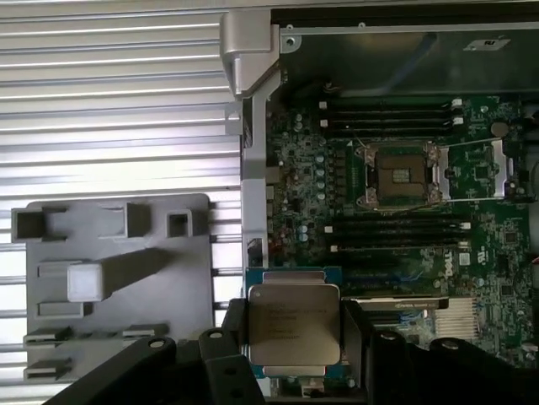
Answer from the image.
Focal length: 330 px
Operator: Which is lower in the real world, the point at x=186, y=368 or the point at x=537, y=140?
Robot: point at x=537, y=140
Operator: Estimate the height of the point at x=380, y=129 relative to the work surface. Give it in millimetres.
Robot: 17
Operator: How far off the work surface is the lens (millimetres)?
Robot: 387
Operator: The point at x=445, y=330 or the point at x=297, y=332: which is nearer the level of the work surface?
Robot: point at x=445, y=330
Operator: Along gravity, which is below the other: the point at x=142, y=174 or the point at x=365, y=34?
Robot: point at x=142, y=174
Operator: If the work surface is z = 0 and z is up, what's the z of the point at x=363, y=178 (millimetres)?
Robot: 16
